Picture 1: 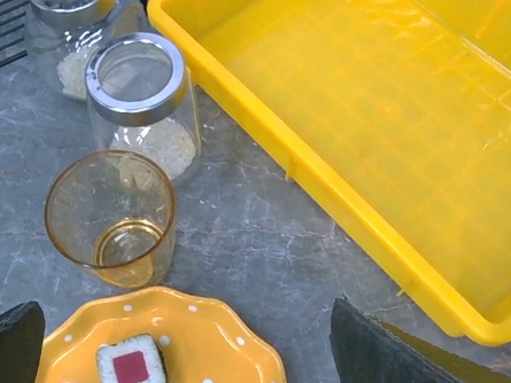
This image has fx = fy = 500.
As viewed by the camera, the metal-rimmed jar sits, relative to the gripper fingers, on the left.
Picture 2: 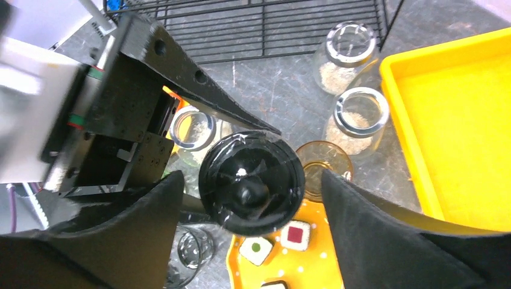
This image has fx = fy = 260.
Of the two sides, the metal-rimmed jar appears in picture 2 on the right.
